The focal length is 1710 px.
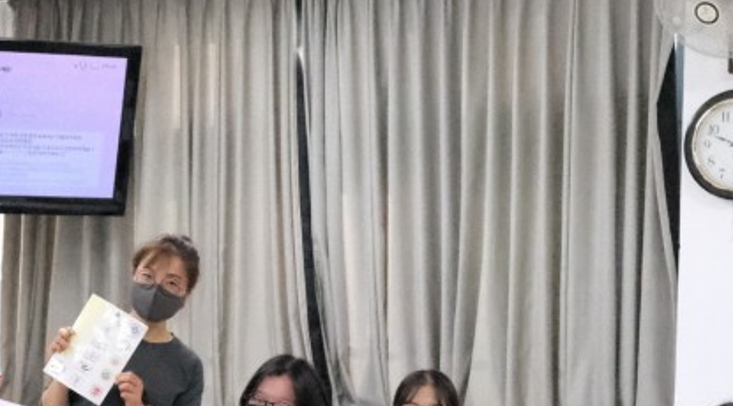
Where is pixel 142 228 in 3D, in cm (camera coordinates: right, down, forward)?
(-105, 12, 798)

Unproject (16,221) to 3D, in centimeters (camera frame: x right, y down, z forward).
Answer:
(-172, 9, 832)

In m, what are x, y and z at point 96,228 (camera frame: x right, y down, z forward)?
(-1.30, 0.12, 8.13)

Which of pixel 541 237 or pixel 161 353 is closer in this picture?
pixel 161 353

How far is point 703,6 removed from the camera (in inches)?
248

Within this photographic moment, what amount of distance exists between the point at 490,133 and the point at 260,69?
1.19m

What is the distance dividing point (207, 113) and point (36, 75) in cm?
108

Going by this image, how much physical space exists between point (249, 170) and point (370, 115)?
666 mm

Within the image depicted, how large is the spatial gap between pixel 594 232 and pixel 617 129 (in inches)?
16.4

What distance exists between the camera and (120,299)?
26.4ft

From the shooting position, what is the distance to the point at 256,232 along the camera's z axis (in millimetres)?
7650

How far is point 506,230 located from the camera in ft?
23.3

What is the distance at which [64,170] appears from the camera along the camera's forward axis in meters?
7.07

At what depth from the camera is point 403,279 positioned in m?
7.29

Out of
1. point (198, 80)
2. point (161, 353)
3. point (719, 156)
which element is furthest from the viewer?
point (198, 80)

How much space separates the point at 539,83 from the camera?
7073 millimetres

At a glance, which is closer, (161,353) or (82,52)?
(161,353)

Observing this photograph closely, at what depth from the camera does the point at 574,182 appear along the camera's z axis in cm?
691

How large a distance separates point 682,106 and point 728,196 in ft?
1.47

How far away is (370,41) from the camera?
7454 mm

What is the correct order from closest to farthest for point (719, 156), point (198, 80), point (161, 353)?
point (161, 353) < point (719, 156) < point (198, 80)

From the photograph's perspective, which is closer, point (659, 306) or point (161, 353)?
point (161, 353)

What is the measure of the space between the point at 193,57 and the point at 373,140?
41.0 inches
